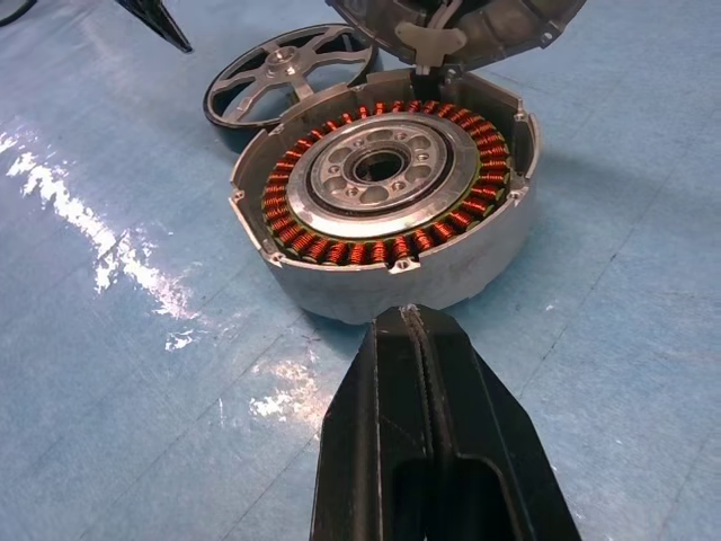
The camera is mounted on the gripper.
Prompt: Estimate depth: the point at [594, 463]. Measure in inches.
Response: Around 4.1in.

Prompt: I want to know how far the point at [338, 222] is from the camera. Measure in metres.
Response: Looks like 0.134m.

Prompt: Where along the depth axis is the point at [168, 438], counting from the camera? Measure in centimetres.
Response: 13.6cm, roughly.

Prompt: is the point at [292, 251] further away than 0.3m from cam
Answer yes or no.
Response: no

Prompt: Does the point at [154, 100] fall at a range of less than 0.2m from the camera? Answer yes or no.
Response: no

